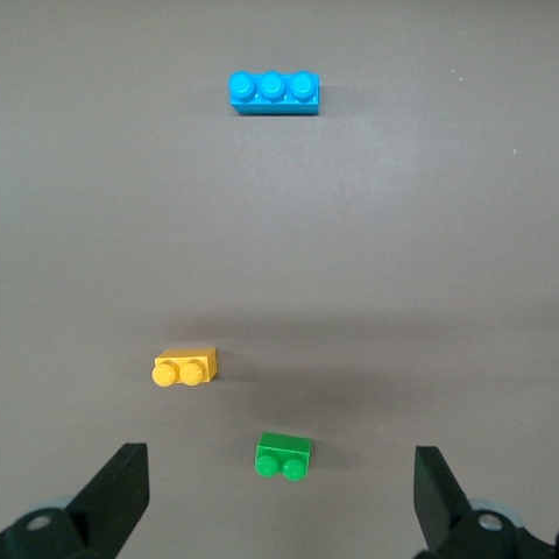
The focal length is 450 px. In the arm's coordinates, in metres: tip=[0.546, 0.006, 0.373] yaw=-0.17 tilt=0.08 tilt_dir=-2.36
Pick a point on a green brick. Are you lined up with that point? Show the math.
Green brick: at (281, 453)
Spot straight below the gripper: (318, 287)
Error right in the picture ≈ -0.046 m
Error up in the picture ≈ -0.189 m
Picture right, in the arm's axes = (cos(yaw), sin(yaw)) = (cos(-0.17), sin(-0.17)) = (0.986, -0.169)
Picture up, in the arm's axes = (-sin(yaw), cos(yaw)) = (0.169, 0.986)
Move = error right · picture right + error up · picture up = -0.046 · (0.986, -0.169) + (-0.189) · (0.169, 0.986) = (-0.077, -0.179) m
Goal = tip + move = (0.546, 0.006) + (-0.077, -0.179) = (0.469, -0.173) m
Distance to move = √((-0.077)² + (-0.179)²) = 0.195 m
Lined up (within 0.02 m)? 0.195 ≥ 0.02, so no
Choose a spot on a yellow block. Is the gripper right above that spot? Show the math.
Yellow block: at (190, 367)
Spot straight below the gripper: (318, 287)
Error right in the picture ≈ -0.143 m
Error up in the picture ≈ -0.078 m
Picture right, in the arm's axes = (cos(yaw), sin(yaw)) = (cos(-0.17), sin(-0.17)) = (0.986, -0.169)
Picture up, in the arm's axes = (-sin(yaw), cos(yaw)) = (0.169, 0.986)
Move = error right · picture right + error up · picture up = -0.143 · (0.986, -0.169) + (-0.078) · (0.169, 0.986) = (-0.154, -0.053) m
Goal = tip + move = (0.546, 0.006) + (-0.154, -0.053) = (0.392, -0.047) m
Distance to move = √((-0.154)² + (-0.053)²) = 0.163 m
Lined up (within 0.02 m)? 0.163 ≥ 0.02, so no
